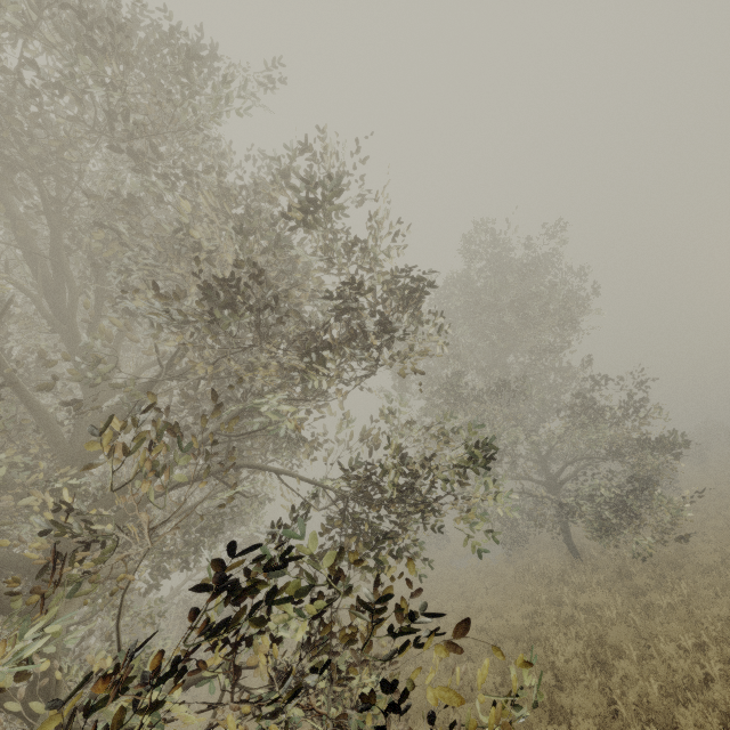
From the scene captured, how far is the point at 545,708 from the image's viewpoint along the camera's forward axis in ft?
24.5

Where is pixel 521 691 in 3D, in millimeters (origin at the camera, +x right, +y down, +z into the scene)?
(1167, 2431, 2715)

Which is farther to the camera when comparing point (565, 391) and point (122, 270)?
point (565, 391)

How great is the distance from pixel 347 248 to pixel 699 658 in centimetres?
1140

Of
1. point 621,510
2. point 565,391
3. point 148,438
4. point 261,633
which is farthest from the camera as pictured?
point 565,391

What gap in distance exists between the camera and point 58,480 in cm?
546

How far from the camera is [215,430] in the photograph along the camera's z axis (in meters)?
6.51

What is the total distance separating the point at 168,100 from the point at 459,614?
1768cm

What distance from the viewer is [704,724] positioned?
6.35 metres

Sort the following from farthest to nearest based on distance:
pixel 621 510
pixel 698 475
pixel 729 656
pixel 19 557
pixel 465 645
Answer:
pixel 698 475
pixel 621 510
pixel 465 645
pixel 729 656
pixel 19 557

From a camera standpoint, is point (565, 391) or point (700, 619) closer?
point (700, 619)

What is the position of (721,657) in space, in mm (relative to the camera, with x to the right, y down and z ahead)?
(7317, 6005, 7492)

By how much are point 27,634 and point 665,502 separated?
50.6 ft

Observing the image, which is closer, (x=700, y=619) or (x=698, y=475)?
(x=700, y=619)

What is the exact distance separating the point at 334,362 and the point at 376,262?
5.34 feet

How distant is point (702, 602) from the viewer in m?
10.1

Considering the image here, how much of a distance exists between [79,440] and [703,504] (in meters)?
26.2

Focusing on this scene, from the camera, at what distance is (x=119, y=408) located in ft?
22.1

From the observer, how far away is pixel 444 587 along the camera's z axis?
1767cm

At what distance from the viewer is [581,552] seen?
16.6m

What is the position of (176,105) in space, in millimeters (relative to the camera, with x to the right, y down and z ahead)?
(-2804, -3855, 5422)

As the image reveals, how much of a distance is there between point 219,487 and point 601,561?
1490cm

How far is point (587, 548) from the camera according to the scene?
18.0m
